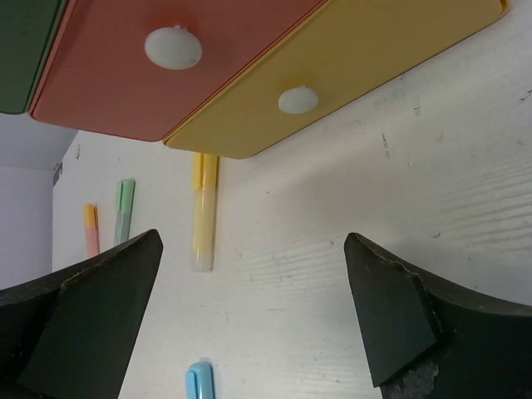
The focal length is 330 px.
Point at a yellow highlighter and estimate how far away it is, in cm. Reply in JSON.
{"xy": [204, 164], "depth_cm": 29.2}
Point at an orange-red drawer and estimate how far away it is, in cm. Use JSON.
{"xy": [100, 85], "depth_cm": 14.8}
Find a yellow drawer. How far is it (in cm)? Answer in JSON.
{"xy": [355, 45], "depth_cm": 14.3}
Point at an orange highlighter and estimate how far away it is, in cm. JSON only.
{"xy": [89, 209], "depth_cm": 55.4}
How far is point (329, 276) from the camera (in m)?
0.200
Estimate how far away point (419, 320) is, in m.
0.080
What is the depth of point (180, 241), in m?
0.338
